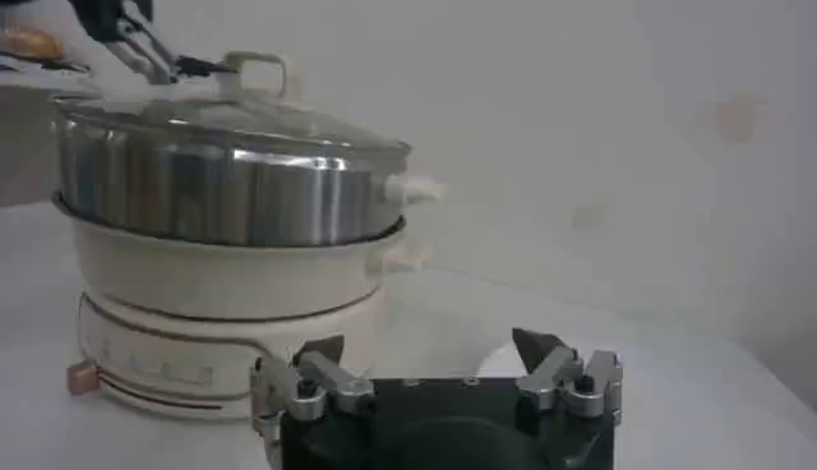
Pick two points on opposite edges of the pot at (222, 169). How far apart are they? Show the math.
True size: about 24.0 cm
Edge pixels: (60, 160), (405, 160)
Apparent size = 405 - 60 = 345 px
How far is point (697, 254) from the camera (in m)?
0.64
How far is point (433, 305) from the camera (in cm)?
59.5
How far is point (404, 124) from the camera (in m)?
0.71
